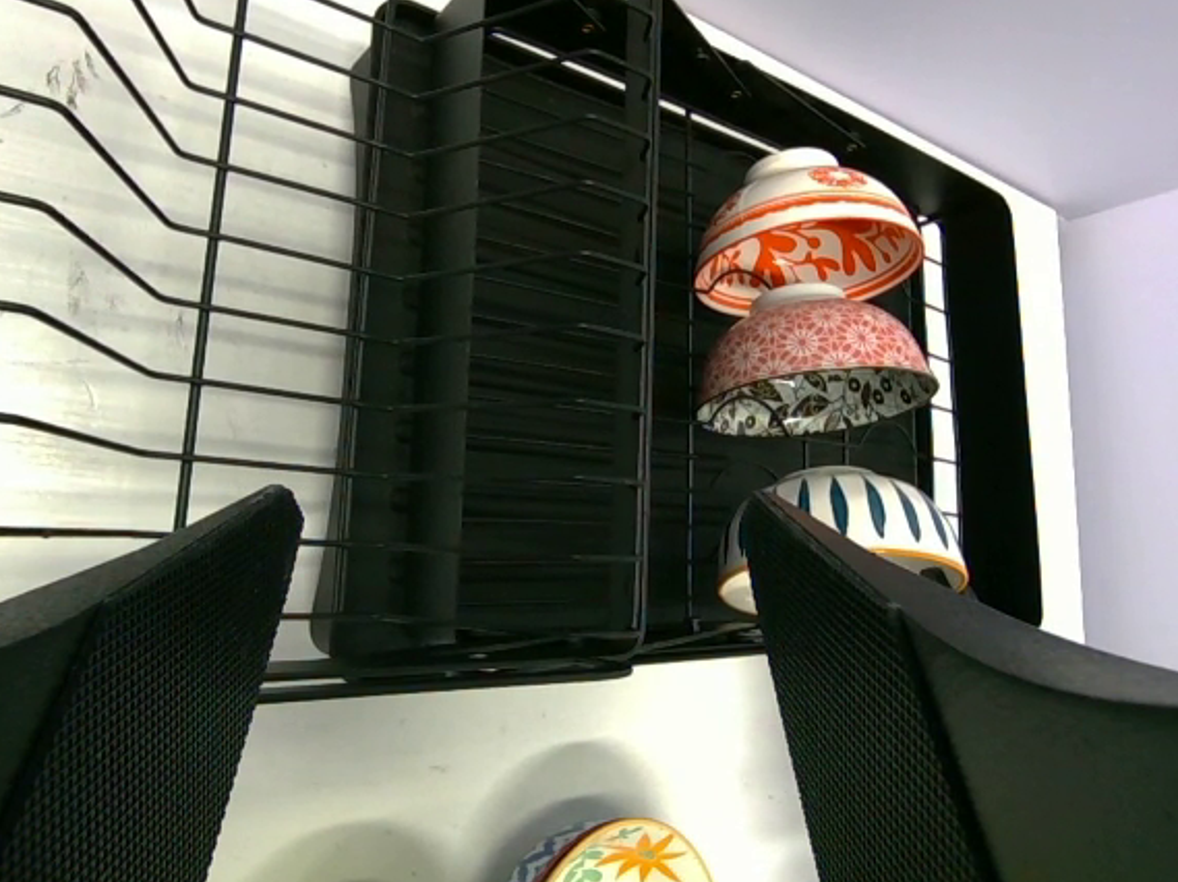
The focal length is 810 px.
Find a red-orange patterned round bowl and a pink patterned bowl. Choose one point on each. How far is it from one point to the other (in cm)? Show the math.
Red-orange patterned round bowl: pixel (808, 218), depth ≈ 36.9 cm
Pink patterned bowl: pixel (816, 361), depth ≈ 35.4 cm
Offset across the image ≈ 6.6 cm
Depth offset = 36.9 − 35.4 = 1.5 cm
Total distance = √(offset across the image² + depth offset²) = √(6.6² + 1.5²) = 6.8 cm
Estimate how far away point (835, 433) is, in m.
0.524
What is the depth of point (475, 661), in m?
0.232
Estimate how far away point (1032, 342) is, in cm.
75.6
